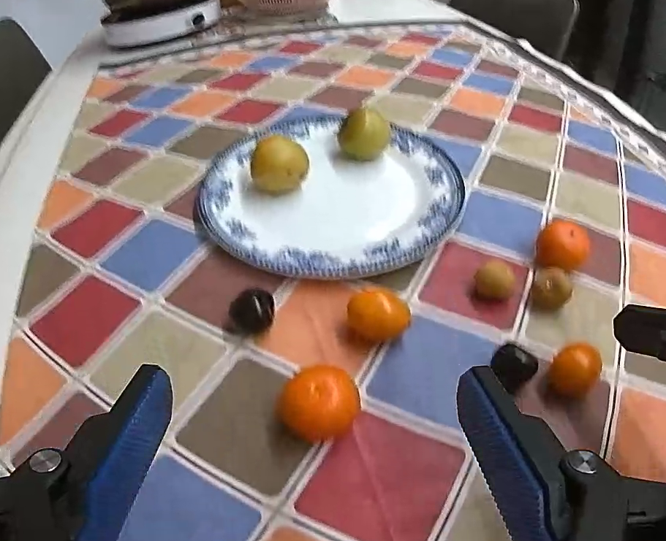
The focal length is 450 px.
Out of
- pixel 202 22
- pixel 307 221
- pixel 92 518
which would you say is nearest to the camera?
pixel 92 518

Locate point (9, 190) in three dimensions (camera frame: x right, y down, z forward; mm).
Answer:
(-359, -87, 400)

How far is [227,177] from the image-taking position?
0.375m

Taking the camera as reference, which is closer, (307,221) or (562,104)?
(307,221)

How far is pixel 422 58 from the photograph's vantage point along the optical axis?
0.614 meters

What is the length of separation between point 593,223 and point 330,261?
236 mm

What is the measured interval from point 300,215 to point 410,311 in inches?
5.18

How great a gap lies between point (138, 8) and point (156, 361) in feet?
2.428

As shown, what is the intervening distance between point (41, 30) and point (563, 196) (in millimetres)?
2080

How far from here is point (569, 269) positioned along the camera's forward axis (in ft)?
0.948

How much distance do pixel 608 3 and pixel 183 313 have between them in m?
1.818

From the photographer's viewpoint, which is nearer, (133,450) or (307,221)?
(133,450)

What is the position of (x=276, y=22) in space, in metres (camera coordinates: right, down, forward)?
(-0.107, -0.484, 0.777)

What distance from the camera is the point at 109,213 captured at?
36.1cm

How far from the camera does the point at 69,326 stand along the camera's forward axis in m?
0.274

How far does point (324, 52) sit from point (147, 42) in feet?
1.245

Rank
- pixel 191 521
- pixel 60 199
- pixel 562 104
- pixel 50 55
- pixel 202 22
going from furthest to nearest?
1. pixel 50 55
2. pixel 202 22
3. pixel 562 104
4. pixel 60 199
5. pixel 191 521

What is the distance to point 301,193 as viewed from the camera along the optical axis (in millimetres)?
370

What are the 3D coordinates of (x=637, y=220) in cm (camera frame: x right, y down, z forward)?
(28.5, -4.4, 34.8)

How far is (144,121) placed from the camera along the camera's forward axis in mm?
488

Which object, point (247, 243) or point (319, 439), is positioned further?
point (247, 243)

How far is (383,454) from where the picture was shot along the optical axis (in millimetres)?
218

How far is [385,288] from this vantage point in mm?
298
